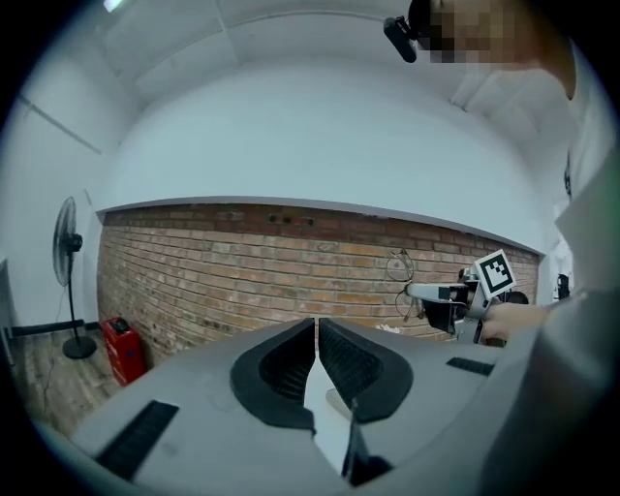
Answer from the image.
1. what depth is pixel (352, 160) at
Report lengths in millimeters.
about 598 mm
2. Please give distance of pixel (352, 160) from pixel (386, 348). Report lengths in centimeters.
about 71.5 cm
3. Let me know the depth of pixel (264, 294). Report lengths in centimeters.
about 65.4 cm
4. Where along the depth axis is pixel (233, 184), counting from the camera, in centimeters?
about 58.7 cm
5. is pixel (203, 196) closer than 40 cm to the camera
no
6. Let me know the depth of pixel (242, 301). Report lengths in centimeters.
about 64.7 cm
